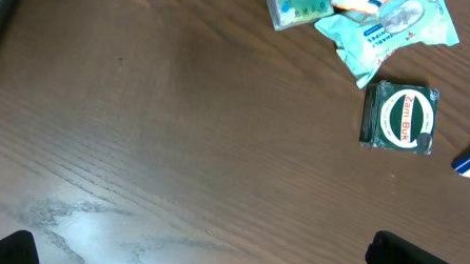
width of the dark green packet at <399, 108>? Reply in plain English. The physical width of the dark green packet at <399, 108> comes out to 2.5 inches.
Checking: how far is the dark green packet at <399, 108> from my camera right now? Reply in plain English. The camera is separated from the dark green packet at <399, 108> by 12.7 inches.
